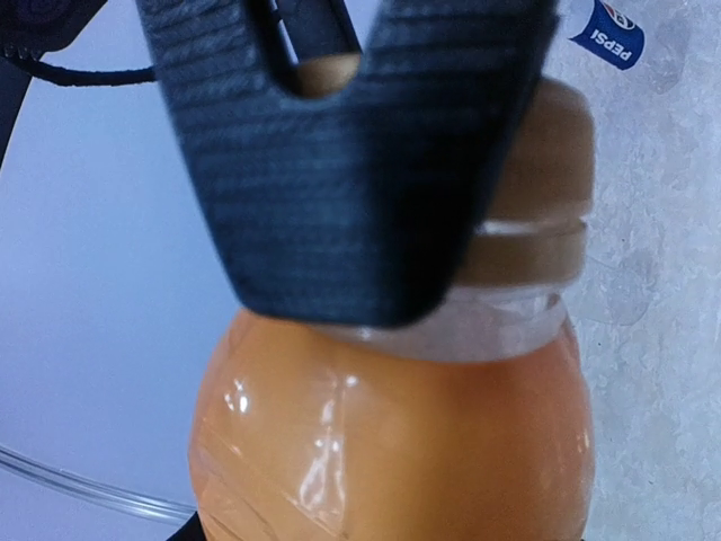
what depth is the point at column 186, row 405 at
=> 22.4 in
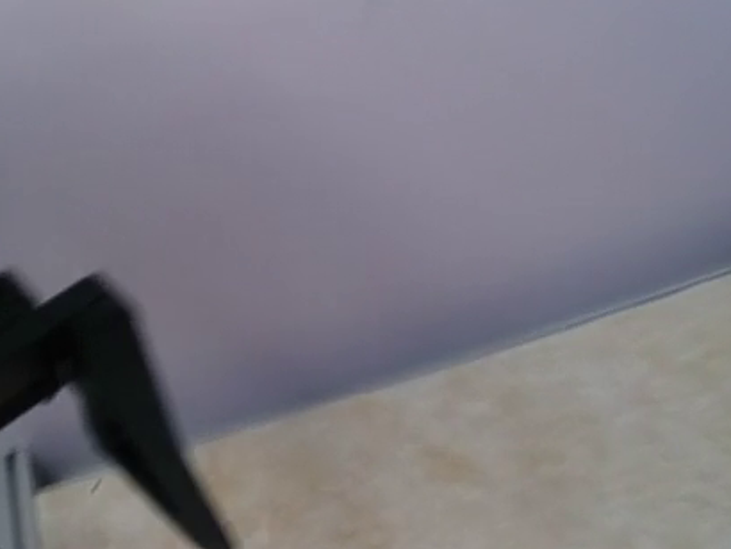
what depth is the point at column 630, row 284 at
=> 32.4 in
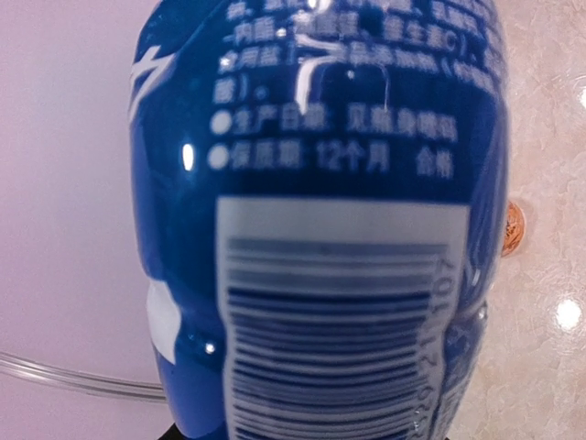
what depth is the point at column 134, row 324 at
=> 21.6 in
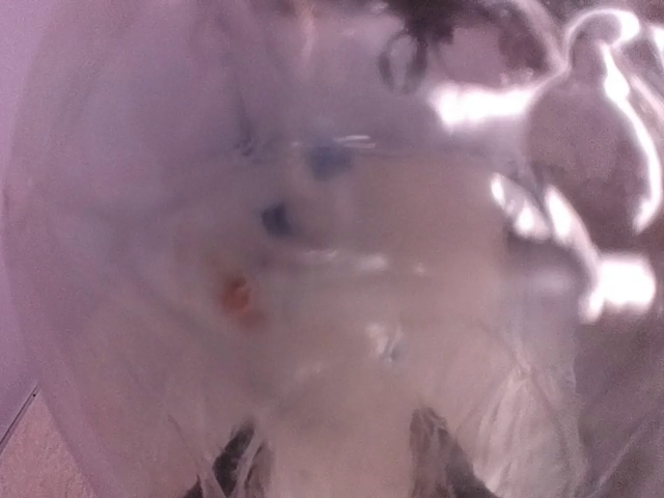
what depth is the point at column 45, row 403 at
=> 18.5 in
